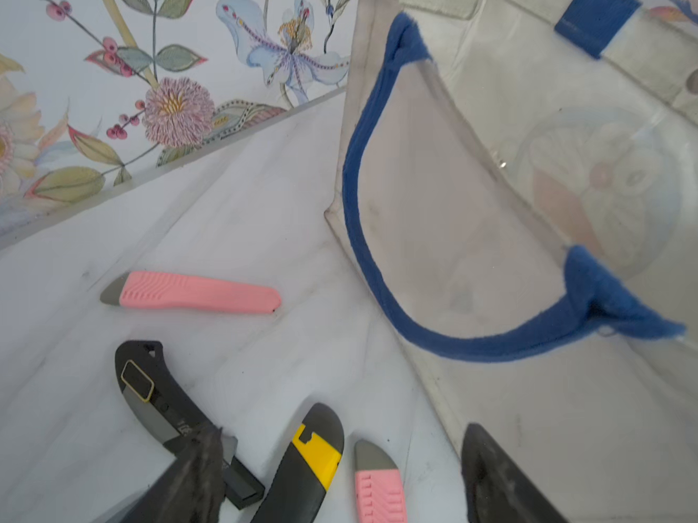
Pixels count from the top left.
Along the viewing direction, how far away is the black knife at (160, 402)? around 271 millimetres
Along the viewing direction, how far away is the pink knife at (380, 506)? around 257 millimetres
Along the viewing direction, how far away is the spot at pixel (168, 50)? around 380 millimetres
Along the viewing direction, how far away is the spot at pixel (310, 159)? around 450 millimetres
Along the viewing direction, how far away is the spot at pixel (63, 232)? around 359 millimetres
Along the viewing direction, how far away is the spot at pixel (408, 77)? around 197 millimetres
